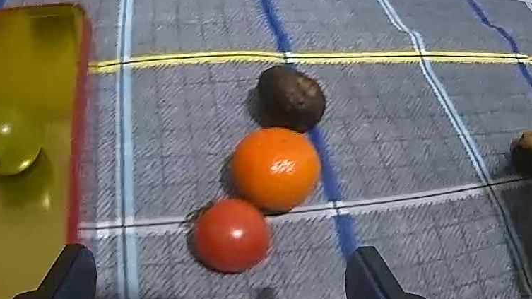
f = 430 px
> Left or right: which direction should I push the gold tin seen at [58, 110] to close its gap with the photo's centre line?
right
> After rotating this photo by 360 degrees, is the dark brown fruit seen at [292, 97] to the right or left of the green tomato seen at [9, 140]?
right
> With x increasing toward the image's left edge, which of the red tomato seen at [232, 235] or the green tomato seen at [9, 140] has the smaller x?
the red tomato
